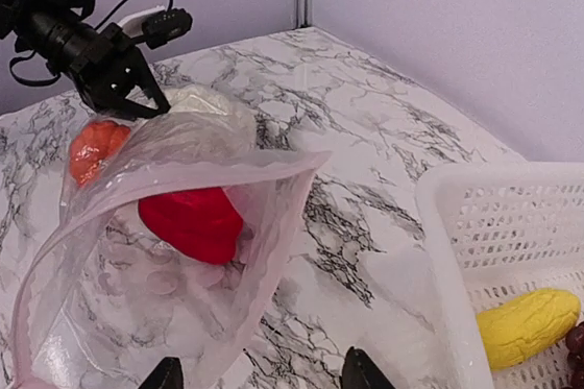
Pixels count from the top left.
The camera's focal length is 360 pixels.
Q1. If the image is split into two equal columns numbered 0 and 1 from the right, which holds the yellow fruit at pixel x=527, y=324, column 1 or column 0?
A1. column 0

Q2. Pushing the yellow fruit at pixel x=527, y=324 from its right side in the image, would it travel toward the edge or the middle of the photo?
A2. the middle

